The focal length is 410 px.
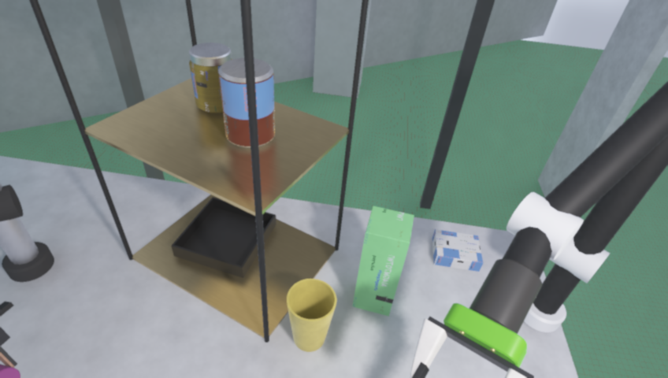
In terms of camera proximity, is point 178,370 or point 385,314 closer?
point 178,370

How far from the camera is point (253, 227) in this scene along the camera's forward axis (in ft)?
2.863

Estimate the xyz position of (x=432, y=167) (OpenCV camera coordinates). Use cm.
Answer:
(52.7, -11.6, 219.5)

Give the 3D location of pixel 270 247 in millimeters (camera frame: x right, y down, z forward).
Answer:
(-130, 121, 838)

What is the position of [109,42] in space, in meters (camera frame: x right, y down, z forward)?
(-0.946, -0.617, 1.723)

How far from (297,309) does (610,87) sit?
2.075 m

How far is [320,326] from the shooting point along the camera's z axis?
24.31 inches

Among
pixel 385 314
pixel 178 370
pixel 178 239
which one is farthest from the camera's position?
pixel 178 239

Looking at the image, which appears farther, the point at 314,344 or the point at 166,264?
the point at 166,264

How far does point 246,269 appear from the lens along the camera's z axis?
783 millimetres

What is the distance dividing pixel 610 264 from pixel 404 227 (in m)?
2.068

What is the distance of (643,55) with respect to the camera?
180.2cm

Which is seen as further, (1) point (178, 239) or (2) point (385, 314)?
(1) point (178, 239)

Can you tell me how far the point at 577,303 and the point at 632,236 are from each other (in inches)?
28.34

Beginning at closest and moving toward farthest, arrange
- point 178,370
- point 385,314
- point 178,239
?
point 178,370 < point 385,314 < point 178,239

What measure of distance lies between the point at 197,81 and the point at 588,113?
2216 millimetres

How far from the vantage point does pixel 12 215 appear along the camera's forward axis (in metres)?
0.663

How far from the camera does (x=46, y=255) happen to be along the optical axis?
0.750 meters

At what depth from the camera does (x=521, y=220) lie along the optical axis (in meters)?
0.492

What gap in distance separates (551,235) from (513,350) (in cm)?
14.4

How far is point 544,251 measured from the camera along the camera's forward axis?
18.45 inches

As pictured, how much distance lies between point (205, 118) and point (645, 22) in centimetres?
207.2

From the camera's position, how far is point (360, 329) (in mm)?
717
